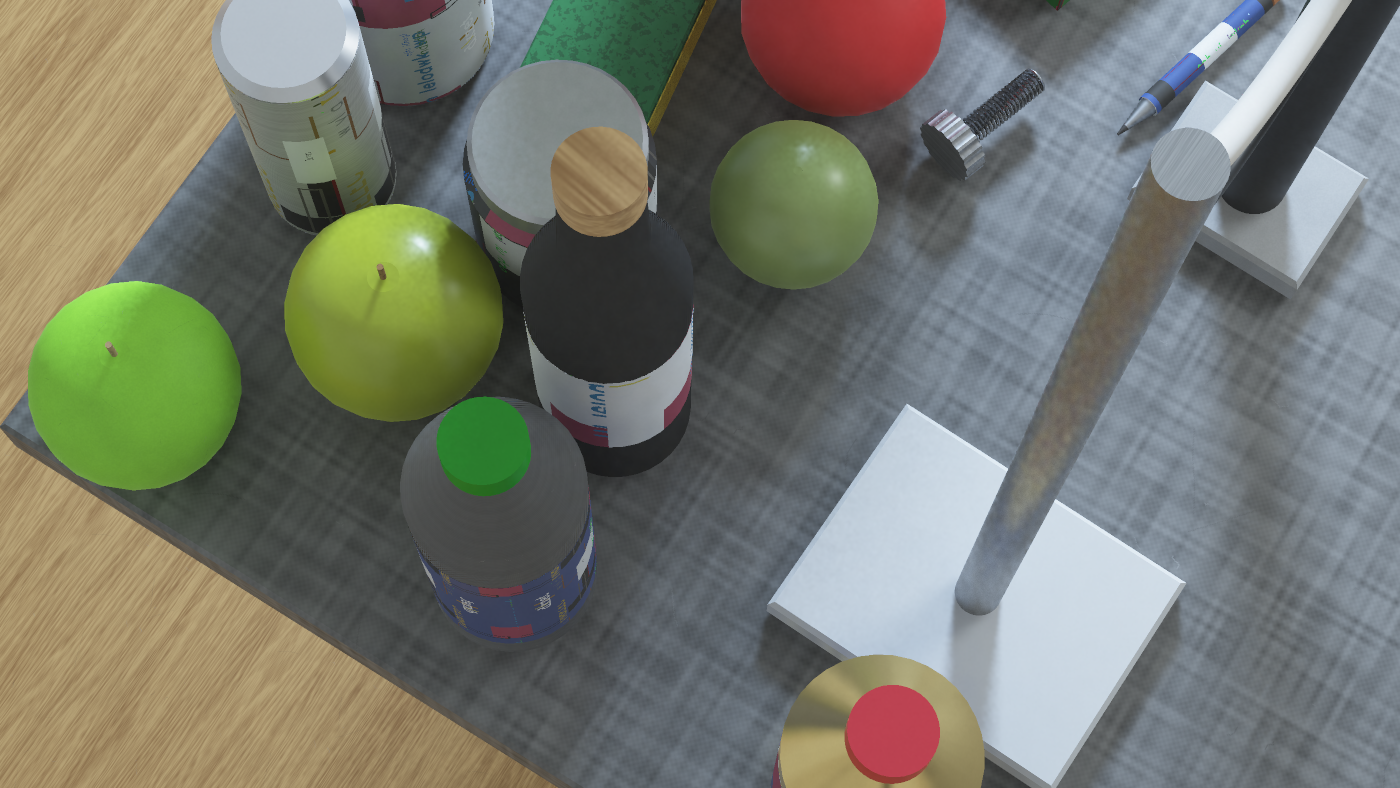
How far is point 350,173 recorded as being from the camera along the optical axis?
0.94 metres

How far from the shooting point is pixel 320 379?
0.92 m

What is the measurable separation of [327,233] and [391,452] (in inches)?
3.74

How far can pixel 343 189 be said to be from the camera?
94.9cm

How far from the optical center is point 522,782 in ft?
5.56

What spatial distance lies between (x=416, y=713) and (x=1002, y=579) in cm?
90.1

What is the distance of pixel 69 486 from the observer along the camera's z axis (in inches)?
69.30

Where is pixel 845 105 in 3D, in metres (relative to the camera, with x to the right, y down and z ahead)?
(0.058, -0.115, 0.972)

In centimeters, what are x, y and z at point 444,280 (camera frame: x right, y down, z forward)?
(-9.5, -4.2, 91.0)

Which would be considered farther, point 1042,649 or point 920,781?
point 1042,649

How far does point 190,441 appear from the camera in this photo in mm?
911

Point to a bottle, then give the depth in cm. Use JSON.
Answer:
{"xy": [880, 730], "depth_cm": 78.5}

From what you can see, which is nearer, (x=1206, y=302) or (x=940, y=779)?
(x=940, y=779)

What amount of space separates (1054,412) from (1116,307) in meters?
0.09

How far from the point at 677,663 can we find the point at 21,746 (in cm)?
90.3

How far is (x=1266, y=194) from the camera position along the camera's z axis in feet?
3.17

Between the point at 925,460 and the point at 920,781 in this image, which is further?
the point at 925,460

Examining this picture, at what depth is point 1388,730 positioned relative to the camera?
0.93 metres
